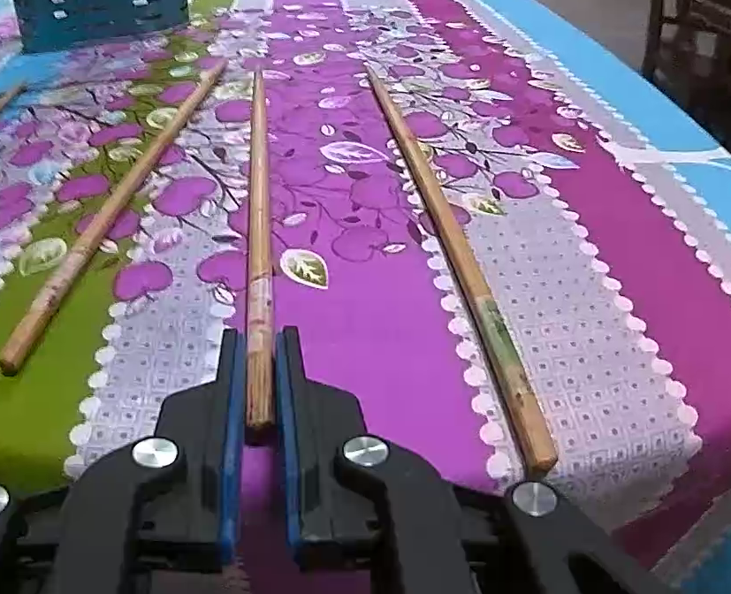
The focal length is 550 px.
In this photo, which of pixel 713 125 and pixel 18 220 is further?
pixel 713 125

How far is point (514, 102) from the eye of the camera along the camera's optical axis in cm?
26.5

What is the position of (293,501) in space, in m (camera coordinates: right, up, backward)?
(-0.010, -0.031, -0.078)

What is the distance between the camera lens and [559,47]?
352 mm

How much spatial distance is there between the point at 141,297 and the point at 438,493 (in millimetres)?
112

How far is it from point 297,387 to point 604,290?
0.109 m

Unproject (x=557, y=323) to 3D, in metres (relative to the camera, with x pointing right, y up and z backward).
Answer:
(0.057, -0.009, -0.153)

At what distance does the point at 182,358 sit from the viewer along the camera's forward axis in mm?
137

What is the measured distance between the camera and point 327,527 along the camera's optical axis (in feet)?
0.241

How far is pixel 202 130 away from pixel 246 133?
0.021 metres

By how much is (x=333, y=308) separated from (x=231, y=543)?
0.090 meters

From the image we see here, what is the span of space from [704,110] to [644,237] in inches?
66.84

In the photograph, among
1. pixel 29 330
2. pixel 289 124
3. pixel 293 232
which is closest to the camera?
pixel 29 330

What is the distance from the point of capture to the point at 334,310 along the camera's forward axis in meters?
0.153

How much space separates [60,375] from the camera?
12.8 centimetres

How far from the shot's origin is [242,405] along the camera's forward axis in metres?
0.099

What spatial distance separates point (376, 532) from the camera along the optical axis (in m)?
0.074

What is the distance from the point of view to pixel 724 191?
0.695ft

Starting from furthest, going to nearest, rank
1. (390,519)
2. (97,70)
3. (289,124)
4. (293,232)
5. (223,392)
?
(97,70) → (289,124) → (293,232) → (223,392) → (390,519)

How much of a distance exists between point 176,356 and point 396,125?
144 mm

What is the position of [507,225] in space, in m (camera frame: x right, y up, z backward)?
(0.051, 0.024, -0.187)

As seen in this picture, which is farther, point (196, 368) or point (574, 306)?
point (574, 306)

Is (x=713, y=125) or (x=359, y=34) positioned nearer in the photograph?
(x=359, y=34)
